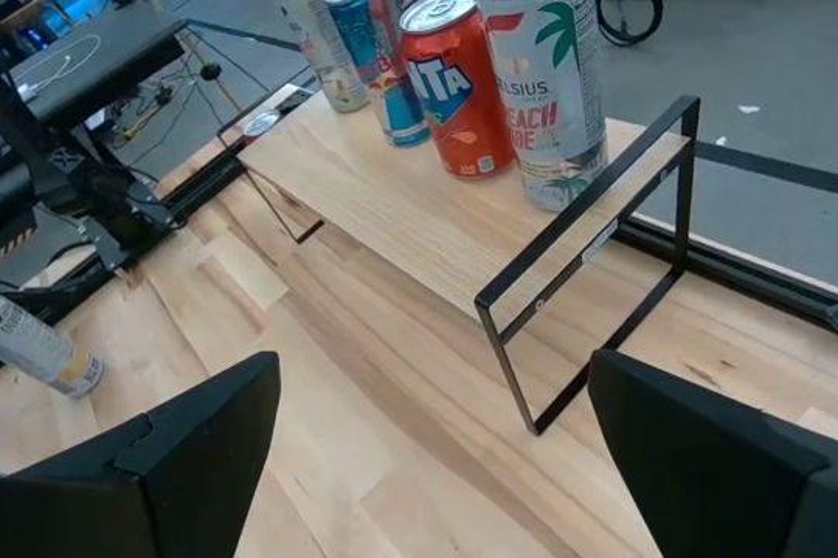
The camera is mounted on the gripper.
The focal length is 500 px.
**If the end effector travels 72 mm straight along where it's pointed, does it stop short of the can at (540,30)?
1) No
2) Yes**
2

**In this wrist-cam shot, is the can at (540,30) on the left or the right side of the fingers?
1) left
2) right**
2

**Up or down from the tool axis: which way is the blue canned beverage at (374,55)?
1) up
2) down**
1

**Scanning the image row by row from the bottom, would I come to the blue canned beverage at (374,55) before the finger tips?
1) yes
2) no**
2

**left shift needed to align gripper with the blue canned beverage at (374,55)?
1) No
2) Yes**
2

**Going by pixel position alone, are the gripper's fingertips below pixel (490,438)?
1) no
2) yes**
1

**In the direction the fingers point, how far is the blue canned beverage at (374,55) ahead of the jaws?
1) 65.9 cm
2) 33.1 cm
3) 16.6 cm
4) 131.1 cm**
2

